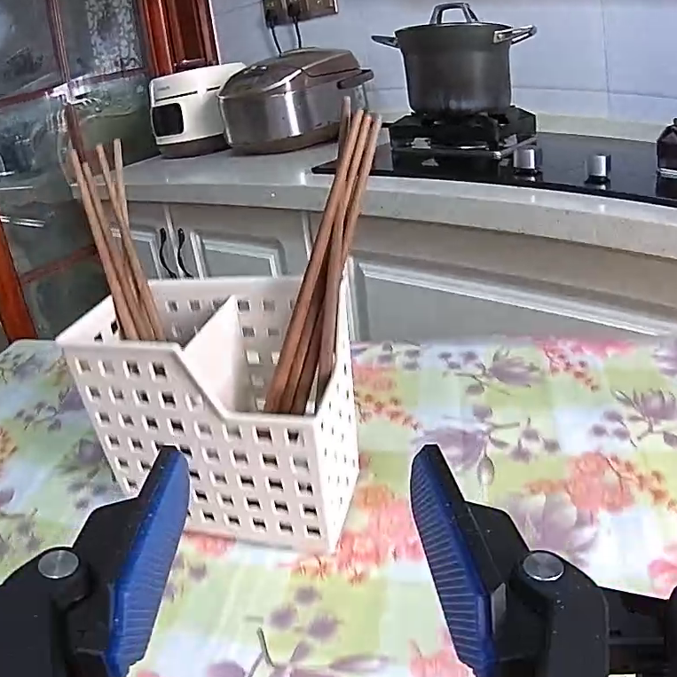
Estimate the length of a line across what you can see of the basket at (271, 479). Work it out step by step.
True span ≈ 16.1 cm
Edges: (204, 279), (211, 534)
Span in the image = √((211 − 204)² + (534 − 279)²) = 255 px
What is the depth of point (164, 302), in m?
0.35
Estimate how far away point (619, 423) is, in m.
0.37
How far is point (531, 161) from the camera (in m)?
0.67
